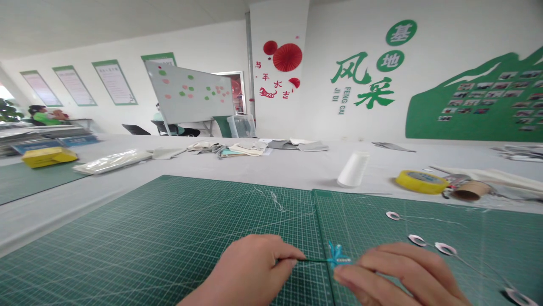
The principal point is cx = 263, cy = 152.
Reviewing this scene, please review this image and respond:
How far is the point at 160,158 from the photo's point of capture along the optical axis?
0.822 m

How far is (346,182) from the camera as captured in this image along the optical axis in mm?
463

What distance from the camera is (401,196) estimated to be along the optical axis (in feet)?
1.390

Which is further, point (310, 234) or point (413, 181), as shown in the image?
point (413, 181)

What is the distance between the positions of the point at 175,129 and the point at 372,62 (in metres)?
4.213

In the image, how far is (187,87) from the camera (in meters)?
2.055

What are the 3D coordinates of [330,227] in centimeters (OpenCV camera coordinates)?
(15.6, 23.2, 30.8)

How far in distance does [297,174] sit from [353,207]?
233 mm

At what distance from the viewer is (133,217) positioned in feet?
1.179

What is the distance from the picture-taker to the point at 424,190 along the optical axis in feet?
1.448

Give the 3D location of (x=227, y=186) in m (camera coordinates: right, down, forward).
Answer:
(-0.136, 0.165, 0.479)

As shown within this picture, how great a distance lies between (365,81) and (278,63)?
165.4cm

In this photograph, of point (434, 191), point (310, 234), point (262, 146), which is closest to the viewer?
point (310, 234)

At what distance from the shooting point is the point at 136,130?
2188 millimetres

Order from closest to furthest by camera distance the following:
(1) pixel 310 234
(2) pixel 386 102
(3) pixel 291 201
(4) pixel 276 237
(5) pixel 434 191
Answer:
(4) pixel 276 237 < (1) pixel 310 234 < (3) pixel 291 201 < (5) pixel 434 191 < (2) pixel 386 102

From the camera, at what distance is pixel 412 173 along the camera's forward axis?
500 mm

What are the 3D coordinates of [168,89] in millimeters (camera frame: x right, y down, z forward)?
(-1389, -1203, 1898)

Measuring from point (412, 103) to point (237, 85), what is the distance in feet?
11.553

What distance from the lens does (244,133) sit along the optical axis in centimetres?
286.6

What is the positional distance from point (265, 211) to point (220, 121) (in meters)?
2.533

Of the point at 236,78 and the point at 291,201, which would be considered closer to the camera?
the point at 291,201

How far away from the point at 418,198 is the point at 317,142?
61.6 cm

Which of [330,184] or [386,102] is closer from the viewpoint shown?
[330,184]
